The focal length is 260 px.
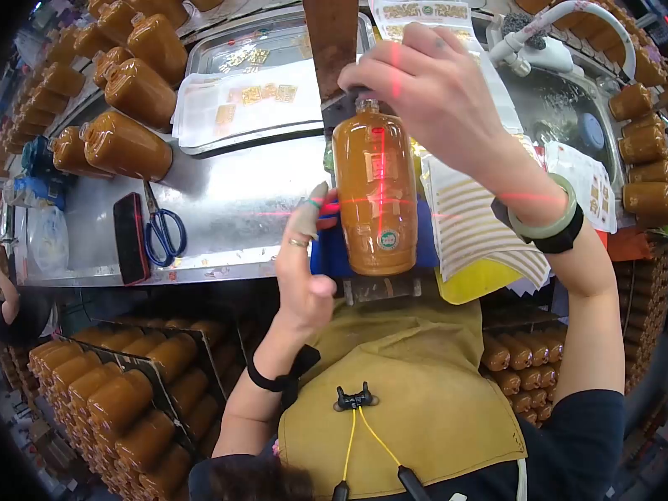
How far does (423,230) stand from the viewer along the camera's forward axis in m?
0.323

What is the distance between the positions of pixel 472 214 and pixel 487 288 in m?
0.118

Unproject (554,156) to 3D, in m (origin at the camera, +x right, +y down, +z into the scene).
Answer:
(0.406, -0.172, 0.320)

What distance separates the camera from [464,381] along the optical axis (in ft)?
0.705

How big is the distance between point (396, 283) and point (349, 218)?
136 millimetres

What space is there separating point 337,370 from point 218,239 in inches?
10.23

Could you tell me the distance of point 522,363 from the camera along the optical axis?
0.594 m

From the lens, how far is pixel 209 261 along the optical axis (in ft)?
1.213

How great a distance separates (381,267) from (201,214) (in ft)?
0.966

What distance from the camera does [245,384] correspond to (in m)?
0.307

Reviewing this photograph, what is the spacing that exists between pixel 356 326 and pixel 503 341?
65.3 centimetres

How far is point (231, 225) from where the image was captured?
37.0 cm

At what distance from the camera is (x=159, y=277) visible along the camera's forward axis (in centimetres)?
37.9

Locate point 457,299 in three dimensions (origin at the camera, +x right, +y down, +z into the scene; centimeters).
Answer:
(18.5, 7.5, 35.1)

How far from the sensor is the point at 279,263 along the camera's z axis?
0.256 m

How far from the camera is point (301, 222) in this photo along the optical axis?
24.4cm

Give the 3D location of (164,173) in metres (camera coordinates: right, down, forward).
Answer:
(-0.300, -0.131, 0.363)
